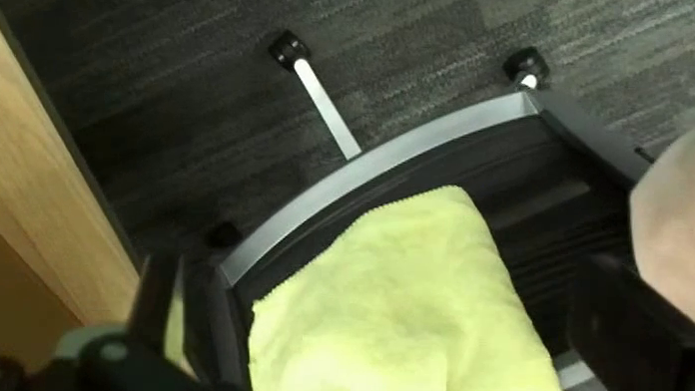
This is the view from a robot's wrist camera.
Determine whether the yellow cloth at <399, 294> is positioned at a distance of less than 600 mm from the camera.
yes
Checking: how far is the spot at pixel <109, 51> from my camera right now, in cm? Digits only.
134.8
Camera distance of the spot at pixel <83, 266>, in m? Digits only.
0.649
